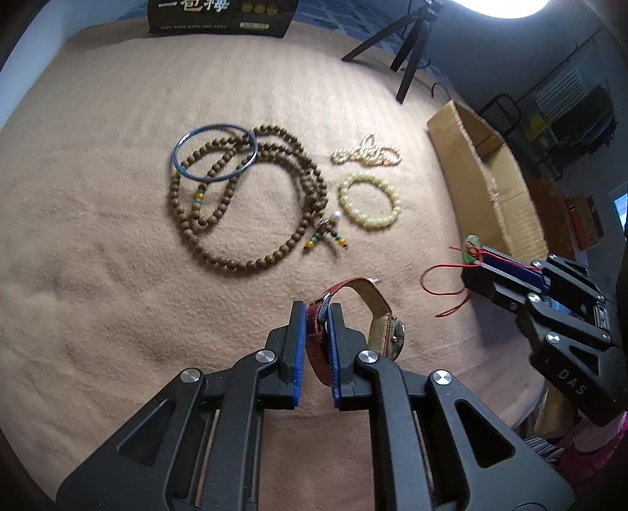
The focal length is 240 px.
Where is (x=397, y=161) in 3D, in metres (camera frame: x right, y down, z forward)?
(0.093, -0.098, 0.249)

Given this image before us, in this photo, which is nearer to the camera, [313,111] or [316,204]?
[316,204]

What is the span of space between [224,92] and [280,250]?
183mm

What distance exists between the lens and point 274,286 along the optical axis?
159mm

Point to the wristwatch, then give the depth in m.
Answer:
[387,334], 0.134 m

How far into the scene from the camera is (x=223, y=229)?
0.524ft

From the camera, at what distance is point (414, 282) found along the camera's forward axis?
20.3 cm

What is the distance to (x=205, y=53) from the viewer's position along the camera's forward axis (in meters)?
0.218

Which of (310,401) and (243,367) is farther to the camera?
(310,401)

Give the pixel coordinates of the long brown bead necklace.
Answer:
[251, 197]

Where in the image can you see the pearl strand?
(367, 154)

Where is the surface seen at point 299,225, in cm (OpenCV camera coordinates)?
(-1.2, -1.7, 18.0)

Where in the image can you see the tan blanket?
[98, 256]

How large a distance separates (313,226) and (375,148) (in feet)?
0.421

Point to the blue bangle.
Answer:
(215,152)

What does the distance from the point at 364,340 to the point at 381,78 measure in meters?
0.428

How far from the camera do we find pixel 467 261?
0.411 ft

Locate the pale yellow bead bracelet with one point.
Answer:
(370, 199)

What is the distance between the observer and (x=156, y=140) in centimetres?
16.1

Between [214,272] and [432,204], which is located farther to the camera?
[432,204]

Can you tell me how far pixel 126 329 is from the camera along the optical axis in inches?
4.50

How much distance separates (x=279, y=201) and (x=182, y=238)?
77mm

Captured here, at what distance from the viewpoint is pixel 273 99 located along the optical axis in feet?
0.727
